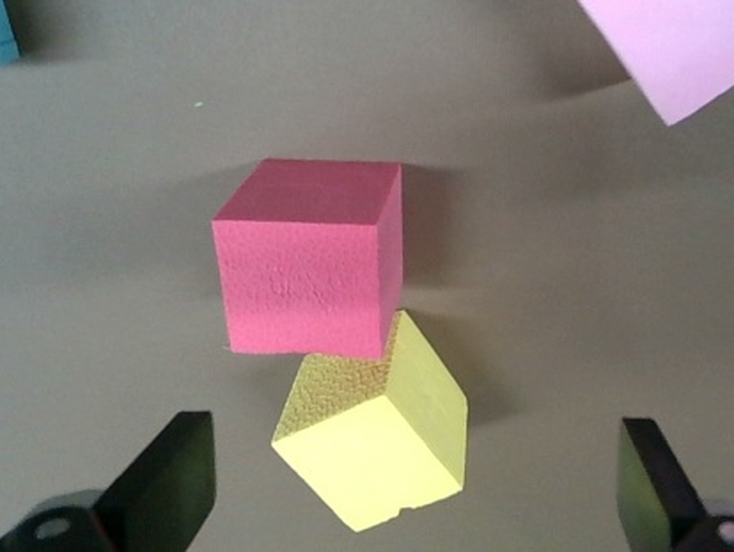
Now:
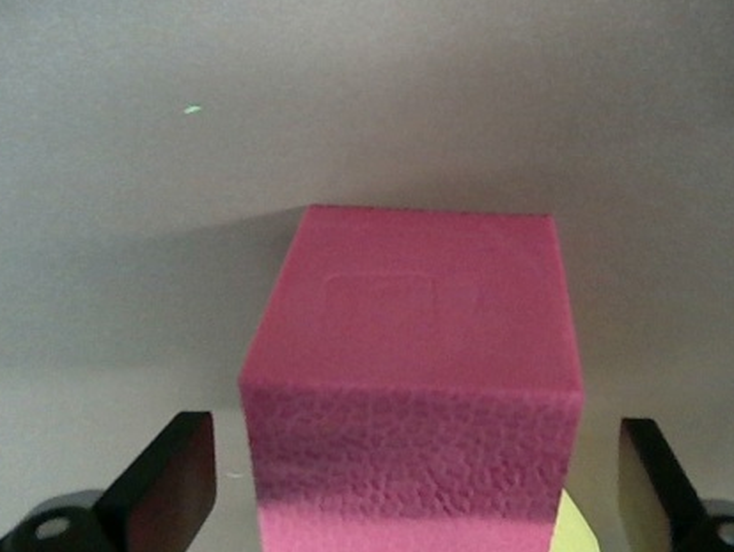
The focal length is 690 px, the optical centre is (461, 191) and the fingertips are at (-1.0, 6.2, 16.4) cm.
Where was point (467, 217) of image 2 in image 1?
[349, 163]
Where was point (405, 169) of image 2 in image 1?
[315, 137]
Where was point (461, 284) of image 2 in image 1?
[336, 190]
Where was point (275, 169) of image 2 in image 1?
[244, 138]
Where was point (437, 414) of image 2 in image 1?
[310, 239]
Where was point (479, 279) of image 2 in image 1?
[347, 188]
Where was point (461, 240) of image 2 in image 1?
[344, 173]
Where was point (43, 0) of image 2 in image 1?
[123, 48]
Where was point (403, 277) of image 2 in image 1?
[309, 187]
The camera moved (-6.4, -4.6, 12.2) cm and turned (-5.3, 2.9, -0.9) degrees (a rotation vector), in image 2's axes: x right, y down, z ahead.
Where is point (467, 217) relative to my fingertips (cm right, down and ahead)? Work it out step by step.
In image 1: (349, 163)
Lens distortion: small
With the camera's turn undone = (349, 163) rotated by (5.3, -2.9, 0.9) degrees = (313, 96)
Disparity in x = 313 − 467 = -154 px
Pixels from centre = 313 − 461 = -148 px
Depth = (focal length × move right − pixels from centre × move ahead) / disparity = (690 × (-6.4) − (-148) × 12.2) / (-154) = (-4416 − (-1805.6)) / (-154) = -2610.4 / (-154) = 17.0 cm
Right of the camera = (x − centre x) × depth / focal length = (467 − 461) × 17.0 / 690 = 0.1 cm
Down from the camera = (y − centre y) × depth / focal length = (217 − 191) × 17.0 / 690 = 0.6 cm
Offset = (right, down, depth) − fingertips = (0.1, 0.6, 17.0) − (-1.0, 6.2, 16.4) = (1.1, -5.6, 0.6) cm
Between the fingers? no
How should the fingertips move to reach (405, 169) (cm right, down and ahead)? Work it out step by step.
In image 1: (315, 137)
Lens distortion: small
With the camera's turn undone = (315, 137) rotated by (5.3, -2.9, 0.9) degrees = (277, 68)
Disparity in x = 277 − 405 = -128 px
Pixels from centre = 277 − 461 = -184 px
Depth = (focal length × move right − pixels from centre × move ahead) / disparity = (690 × (-6.4) − (-184) × 12.2) / (-128) = (-4416 − (-2244.8)) / (-128) = -2171.2 / (-128) = 17.0 cm
Right of the camera = (x − centre x) × depth / focal length = (405 − 461) × 17.0 / 690 = -1.4 cm
Down from the camera = (y − centre y) × depth / focal length = (169 − 191) × 17.0 / 690 = -0.5 cm
Offset = (right, down, depth) − fingertips = (-1.4, -0.5, 17.0) − (-1.0, 6.2, 16.4) = (-0.4, -6.7, 0.6) cm
Between the fingers? no
